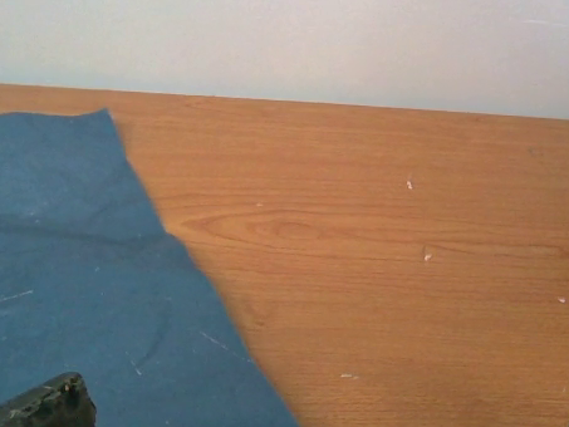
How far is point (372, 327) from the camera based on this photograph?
0.24 metres

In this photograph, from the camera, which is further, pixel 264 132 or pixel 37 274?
pixel 264 132

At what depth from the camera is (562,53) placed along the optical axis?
41.3 centimetres

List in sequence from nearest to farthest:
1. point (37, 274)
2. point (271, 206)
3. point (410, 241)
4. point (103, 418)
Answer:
point (103, 418) < point (37, 274) < point (410, 241) < point (271, 206)

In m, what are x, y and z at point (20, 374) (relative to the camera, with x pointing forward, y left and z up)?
(0.219, 0.114, -0.070)

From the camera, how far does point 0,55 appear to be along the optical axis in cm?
48.0

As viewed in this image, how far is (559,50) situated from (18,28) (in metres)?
0.48

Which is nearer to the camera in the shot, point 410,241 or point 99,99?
point 410,241

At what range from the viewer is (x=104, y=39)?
1.504 ft

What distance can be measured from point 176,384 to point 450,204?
212 mm

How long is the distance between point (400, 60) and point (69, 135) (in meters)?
0.28

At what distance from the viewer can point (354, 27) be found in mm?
424

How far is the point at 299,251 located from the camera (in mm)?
288

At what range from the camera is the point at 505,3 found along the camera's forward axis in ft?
1.30

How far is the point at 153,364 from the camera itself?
0.729 feet

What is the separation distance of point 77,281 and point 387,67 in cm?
31.5

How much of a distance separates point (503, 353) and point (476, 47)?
29.3cm

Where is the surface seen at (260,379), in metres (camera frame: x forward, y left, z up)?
(0.215, 0.010, -0.073)

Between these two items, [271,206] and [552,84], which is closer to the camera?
[271,206]

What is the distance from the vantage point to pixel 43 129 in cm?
37.8

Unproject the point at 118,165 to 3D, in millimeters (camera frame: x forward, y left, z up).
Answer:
(357, 116, 34)

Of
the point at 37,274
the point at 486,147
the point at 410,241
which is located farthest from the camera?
the point at 486,147

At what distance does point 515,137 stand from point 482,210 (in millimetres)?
123
